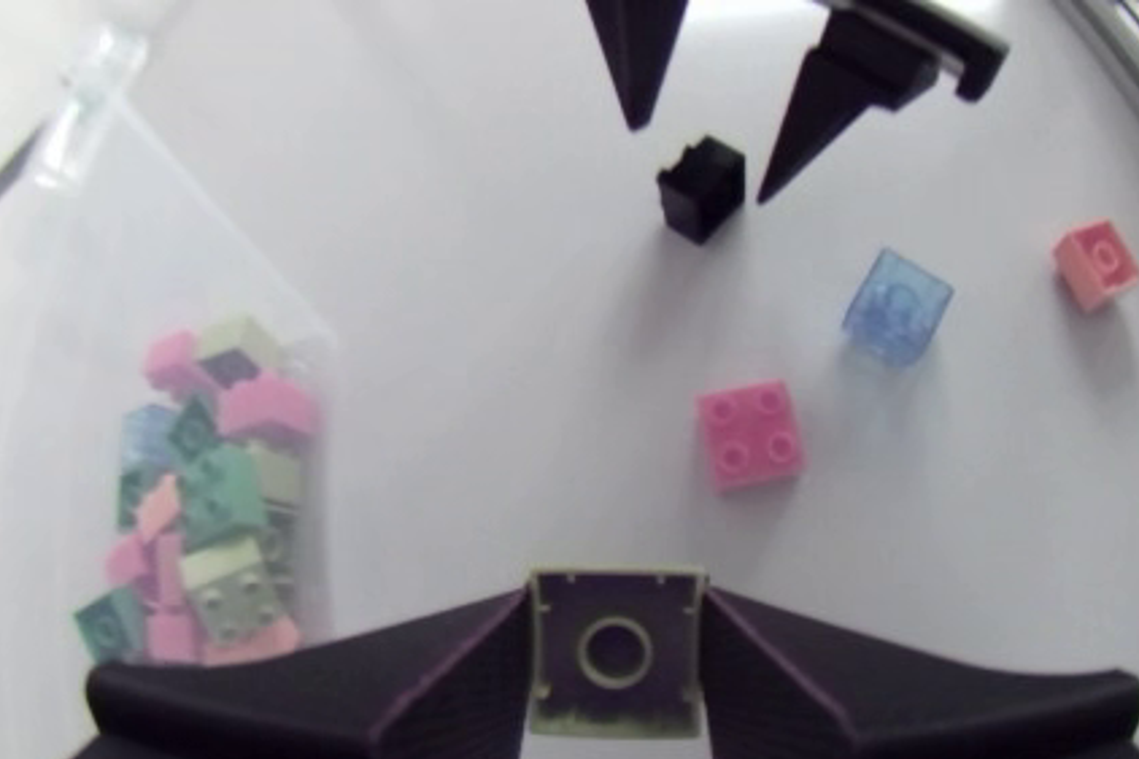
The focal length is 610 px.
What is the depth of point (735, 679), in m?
0.08
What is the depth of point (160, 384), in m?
0.14
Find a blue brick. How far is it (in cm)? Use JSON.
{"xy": [897, 303], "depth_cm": 19.9}
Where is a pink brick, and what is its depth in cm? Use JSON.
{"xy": [748, 433], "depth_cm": 19.8}
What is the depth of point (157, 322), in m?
0.14
